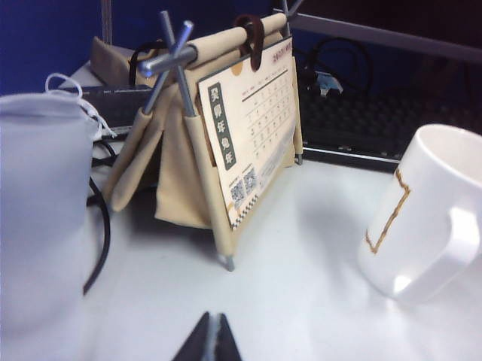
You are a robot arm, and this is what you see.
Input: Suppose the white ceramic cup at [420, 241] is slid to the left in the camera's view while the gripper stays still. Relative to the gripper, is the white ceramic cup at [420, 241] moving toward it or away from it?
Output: Toward it
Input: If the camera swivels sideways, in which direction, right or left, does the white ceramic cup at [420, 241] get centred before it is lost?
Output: Right
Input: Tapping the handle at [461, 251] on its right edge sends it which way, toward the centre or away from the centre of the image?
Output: Toward the centre
